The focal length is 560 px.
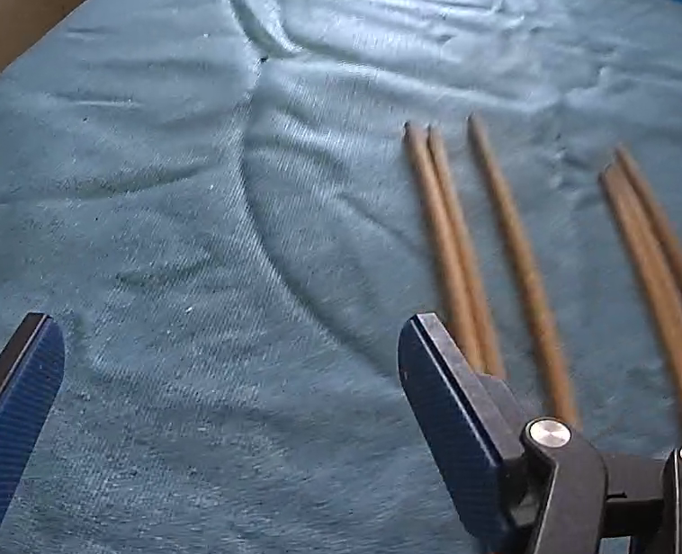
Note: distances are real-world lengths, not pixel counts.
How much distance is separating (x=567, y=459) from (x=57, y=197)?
0.664 ft

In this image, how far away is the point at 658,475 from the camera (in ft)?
0.255

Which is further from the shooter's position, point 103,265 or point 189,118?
point 189,118

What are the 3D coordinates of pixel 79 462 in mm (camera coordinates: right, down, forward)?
(-72, 57, 142)

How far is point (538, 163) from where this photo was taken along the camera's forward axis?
0.869ft

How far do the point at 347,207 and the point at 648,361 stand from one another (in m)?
0.142

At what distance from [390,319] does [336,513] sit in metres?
0.071

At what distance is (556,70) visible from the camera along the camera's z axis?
331 mm

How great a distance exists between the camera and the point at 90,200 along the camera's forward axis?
204 millimetres

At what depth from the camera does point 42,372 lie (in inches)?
3.76

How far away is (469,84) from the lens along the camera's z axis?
0.300 metres

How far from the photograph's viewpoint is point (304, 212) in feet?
0.720

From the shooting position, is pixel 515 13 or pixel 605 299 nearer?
pixel 605 299

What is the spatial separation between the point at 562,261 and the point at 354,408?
0.115 meters

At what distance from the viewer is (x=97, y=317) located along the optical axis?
0.173 m

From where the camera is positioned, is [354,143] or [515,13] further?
[515,13]

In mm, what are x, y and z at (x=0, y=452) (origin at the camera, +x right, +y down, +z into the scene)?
(-53, 31, 75)

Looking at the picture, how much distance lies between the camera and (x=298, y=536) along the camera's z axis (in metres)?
0.143

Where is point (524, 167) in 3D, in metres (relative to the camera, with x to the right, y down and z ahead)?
(0.092, -0.050, 0.260)

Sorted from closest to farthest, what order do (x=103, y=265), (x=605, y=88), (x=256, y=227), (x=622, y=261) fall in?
(x=103, y=265) < (x=256, y=227) < (x=622, y=261) < (x=605, y=88)

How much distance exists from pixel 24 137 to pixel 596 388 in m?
0.264

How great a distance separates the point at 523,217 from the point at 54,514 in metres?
0.213

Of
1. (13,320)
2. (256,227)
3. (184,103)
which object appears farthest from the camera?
(184,103)
